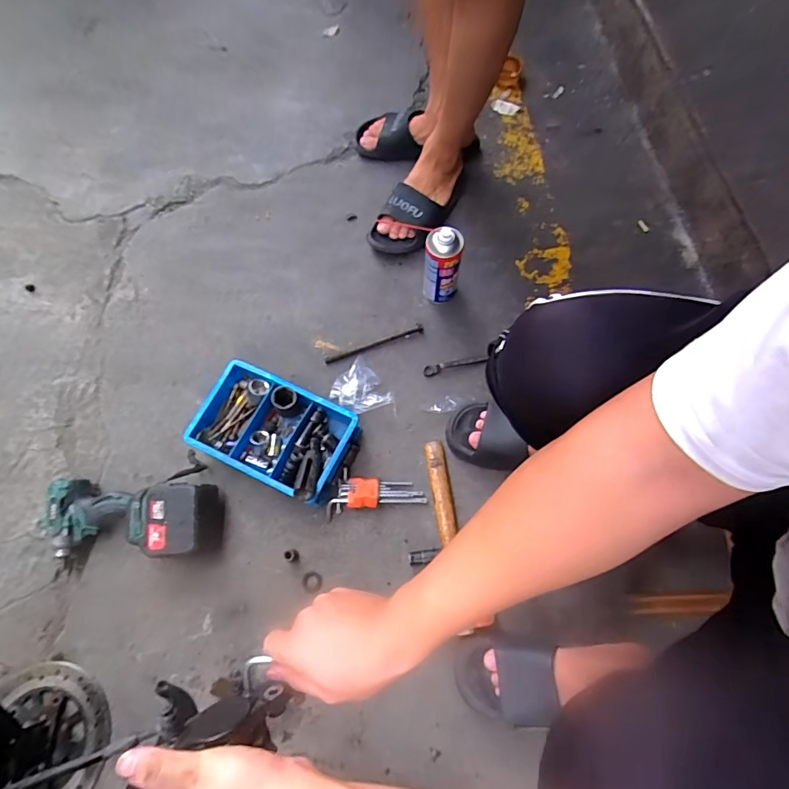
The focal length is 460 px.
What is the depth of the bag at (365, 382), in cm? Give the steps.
Edge pixels: (354, 360), (392, 404)
Real size parallel to the image plane ≈ 11.0 cm
Size in pixels = √((392 - 354)² + (404 - 360)²) = 58 px
Distance from the camera = focal length × real size / size in pixels = 460 × 11.0 / 58 = 87.2 cm
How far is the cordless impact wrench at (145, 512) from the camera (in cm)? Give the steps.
Edge pixels: (43, 519), (225, 516)
Real size parallel to the image plane ≈ 30.8 cm
Size in pixels = √((225 - 43)² + (519 - 516)²) = 182 px
Distance from the camera = focal length × real size / size in pixels = 460 × 30.8 / 182 = 77.8 cm
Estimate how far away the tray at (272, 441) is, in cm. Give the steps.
Edge pixels: (205, 398), (349, 468)
Real size parallel to the image plane ≈ 28.6 cm
Size in pixels = √((349 - 205)² + (468 - 398)²) = 160 px
Distance from the camera = focal length × real size / size in pixels = 460 × 28.6 / 160 = 82.2 cm
